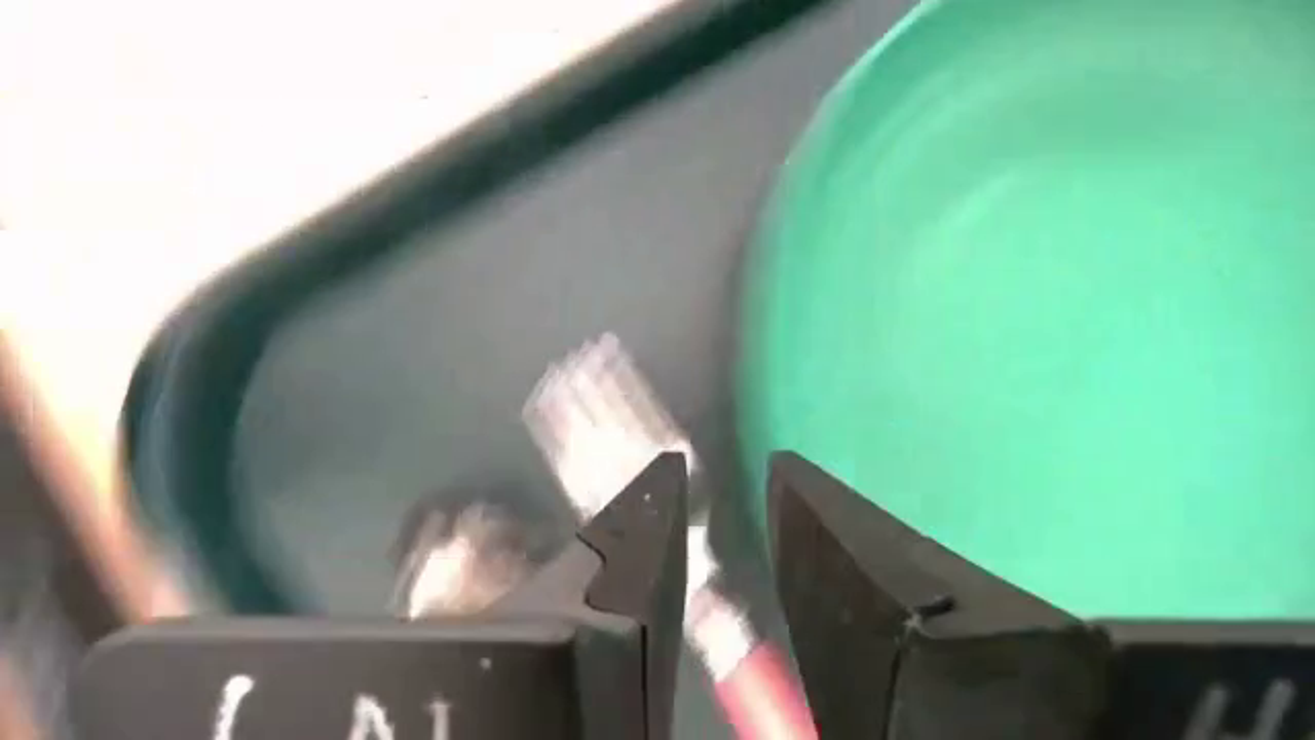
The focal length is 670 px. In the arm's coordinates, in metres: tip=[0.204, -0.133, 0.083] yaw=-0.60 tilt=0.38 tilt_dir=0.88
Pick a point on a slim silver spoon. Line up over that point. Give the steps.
Slim silver spoon: pixel (457, 553)
Spot straight below the gripper: (686, 448)
Offset right in the image ≈ -0.069 m
Offset up in the image ≈ -0.032 m
Image right, in the arm's axes = (cos(yaw), sin(yaw)) = (cos(-0.60), sin(-0.60)) = (0.825, -0.565)
Image up, in the arm's axes = (-sin(yaw), cos(yaw)) = (0.565, 0.825)
Move = offset right × image right + offset up × image up = -0.069 × (0.825, -0.565) + (-0.032) × (0.565, 0.825) = (-0.075, 0.013) m
New position = tip + move = (0.204, -0.133) + (-0.075, 0.013) = (0.129, -0.120) m
Length of the move = √((-0.075)² + 0.013²) = 0.076 m
Lined up already (within 0.02 m)? 0.076 ≥ 0.02, so no
